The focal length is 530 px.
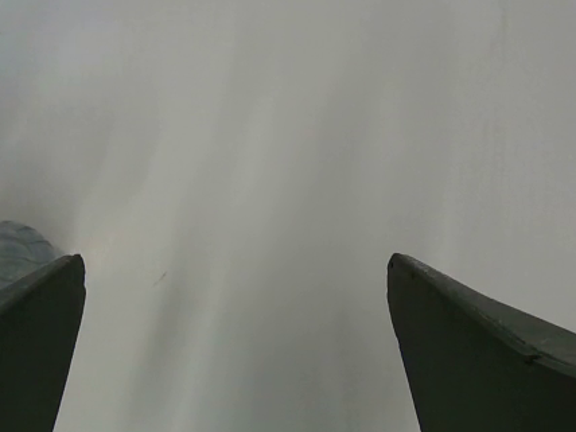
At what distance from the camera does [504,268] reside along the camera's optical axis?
288mm

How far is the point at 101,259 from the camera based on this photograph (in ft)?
1.089

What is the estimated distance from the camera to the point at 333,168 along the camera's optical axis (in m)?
0.332

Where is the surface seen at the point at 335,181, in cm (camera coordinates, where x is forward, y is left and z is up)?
(32.9, -2.9, 2.2)

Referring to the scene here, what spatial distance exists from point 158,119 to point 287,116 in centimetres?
9.6

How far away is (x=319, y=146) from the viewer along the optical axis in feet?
1.123

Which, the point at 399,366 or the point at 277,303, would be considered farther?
the point at 277,303

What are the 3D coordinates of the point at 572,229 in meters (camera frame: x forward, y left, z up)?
(0.291, -0.149, -0.007)

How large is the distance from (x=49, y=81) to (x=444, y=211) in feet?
1.069

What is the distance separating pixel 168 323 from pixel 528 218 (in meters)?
0.209

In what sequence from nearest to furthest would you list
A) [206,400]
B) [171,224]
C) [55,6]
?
[206,400] < [171,224] < [55,6]

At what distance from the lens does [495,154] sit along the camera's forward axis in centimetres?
31.8

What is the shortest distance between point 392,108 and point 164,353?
207mm

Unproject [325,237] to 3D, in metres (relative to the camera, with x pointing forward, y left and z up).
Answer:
(0.313, -0.021, -0.013)

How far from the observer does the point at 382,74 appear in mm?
359

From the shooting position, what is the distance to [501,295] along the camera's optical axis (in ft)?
0.924

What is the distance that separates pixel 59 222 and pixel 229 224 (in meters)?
0.123

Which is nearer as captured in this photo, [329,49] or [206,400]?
[206,400]

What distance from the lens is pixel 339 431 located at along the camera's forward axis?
265mm

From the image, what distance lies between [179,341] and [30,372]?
7.71 inches

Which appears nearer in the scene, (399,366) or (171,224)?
(399,366)

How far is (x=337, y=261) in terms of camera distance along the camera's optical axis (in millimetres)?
305

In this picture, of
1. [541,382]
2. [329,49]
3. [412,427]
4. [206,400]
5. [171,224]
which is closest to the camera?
[541,382]
